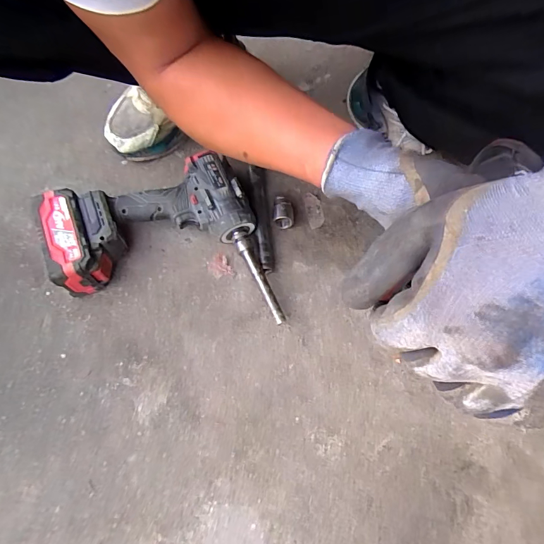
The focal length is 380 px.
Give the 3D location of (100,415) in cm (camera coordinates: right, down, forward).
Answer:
(-19.6, 16.5, 43.7)

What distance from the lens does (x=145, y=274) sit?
19.47 inches

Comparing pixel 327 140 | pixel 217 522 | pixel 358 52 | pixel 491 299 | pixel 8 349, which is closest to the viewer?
pixel 491 299

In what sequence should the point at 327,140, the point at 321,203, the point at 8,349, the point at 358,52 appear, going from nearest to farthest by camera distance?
the point at 327,140 < the point at 8,349 < the point at 321,203 < the point at 358,52

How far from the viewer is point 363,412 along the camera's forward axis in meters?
0.453

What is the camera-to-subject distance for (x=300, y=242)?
1.725ft

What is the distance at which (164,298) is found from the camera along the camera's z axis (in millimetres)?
488

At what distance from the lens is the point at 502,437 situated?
446mm

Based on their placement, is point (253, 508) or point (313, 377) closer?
point (253, 508)

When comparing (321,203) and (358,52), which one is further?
(358,52)

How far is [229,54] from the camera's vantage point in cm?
31.3

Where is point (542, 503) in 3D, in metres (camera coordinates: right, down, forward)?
(0.299, 0.256, 0.422)

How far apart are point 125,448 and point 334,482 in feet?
0.777

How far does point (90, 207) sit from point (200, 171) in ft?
0.450

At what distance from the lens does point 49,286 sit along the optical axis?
48.1 centimetres

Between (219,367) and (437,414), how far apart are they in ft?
0.874

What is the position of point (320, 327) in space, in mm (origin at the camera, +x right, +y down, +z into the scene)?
(62, 71, 486)

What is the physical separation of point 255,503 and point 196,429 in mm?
101

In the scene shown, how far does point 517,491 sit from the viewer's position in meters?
0.426

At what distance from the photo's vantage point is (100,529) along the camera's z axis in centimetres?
39.7

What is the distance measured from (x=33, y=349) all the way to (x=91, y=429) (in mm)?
120

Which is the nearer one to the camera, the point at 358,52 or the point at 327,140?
the point at 327,140

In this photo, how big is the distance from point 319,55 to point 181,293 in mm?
446
